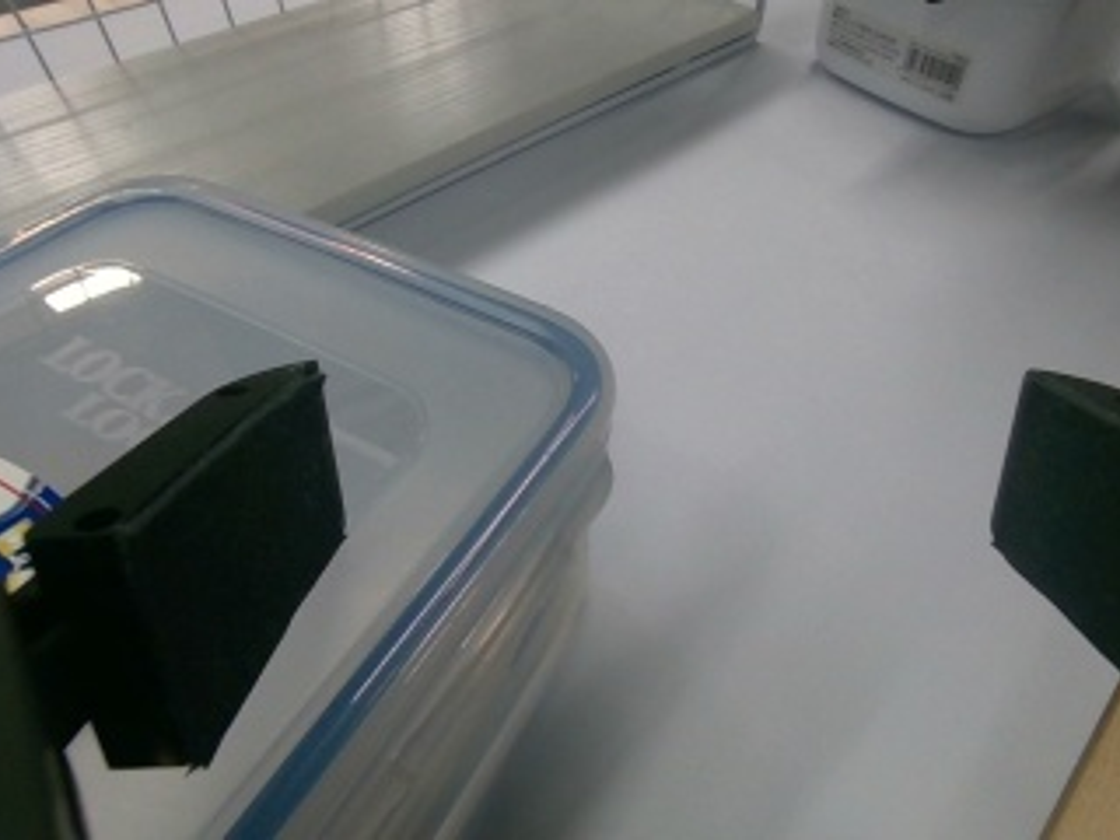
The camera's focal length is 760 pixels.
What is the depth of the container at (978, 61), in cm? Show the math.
True span ≈ 12.6 cm
Opposite edges: (824, 66), (1118, 66)
Span in pixels = 1118 − 824 = 294 px
Distance from the camera = focal length × true span / span in pixels = 760 × 12.6 / 294 = 32.6 cm
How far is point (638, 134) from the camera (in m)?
0.311
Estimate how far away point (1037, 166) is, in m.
0.306
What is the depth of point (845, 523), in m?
0.187
